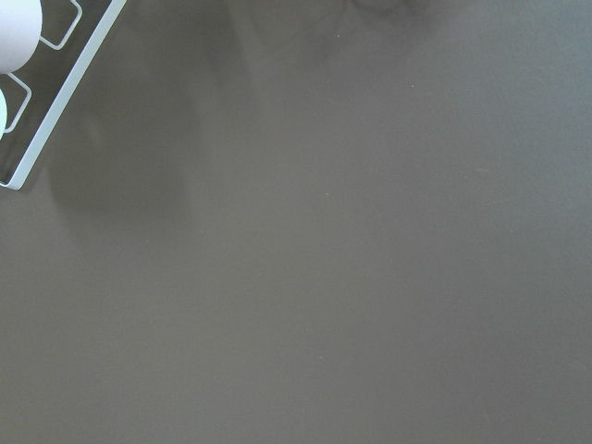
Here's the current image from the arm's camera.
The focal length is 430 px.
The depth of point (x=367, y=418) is 33cm.
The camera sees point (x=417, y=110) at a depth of 36cm.
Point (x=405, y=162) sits 36cm from the camera.
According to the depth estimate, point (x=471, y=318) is 34cm from the camera.
